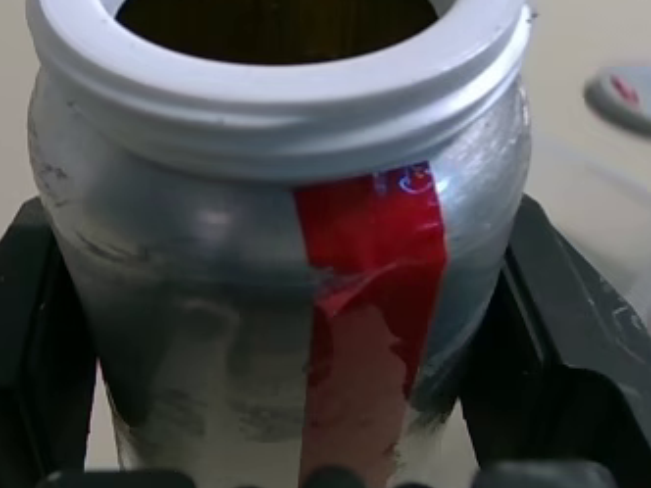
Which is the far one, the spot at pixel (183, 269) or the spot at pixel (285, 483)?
The spot at pixel (285, 483)

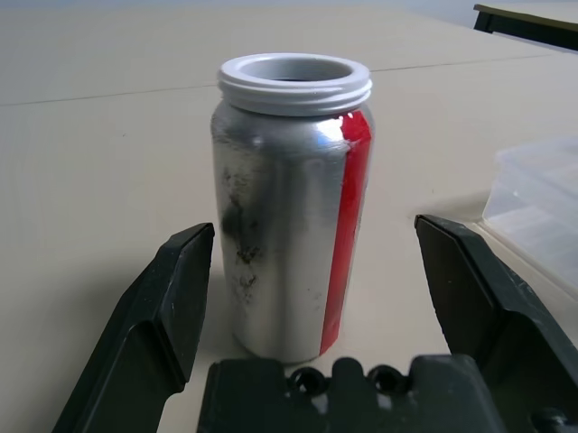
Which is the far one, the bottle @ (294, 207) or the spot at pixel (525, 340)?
The bottle @ (294, 207)

